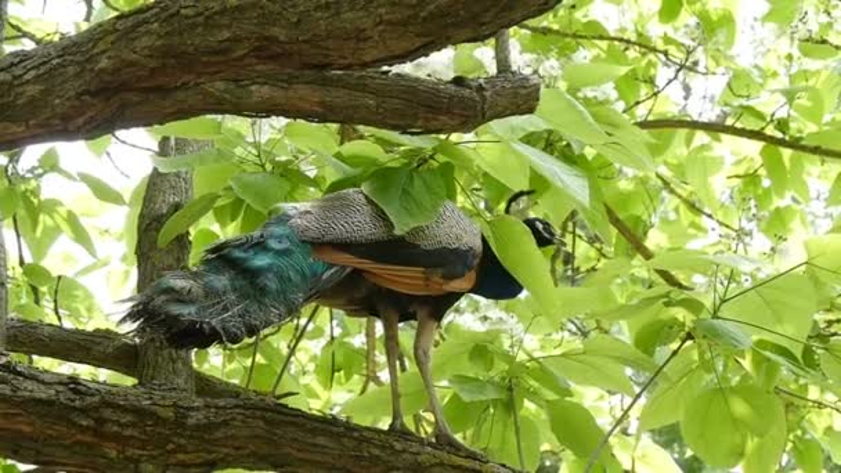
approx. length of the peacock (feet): 3
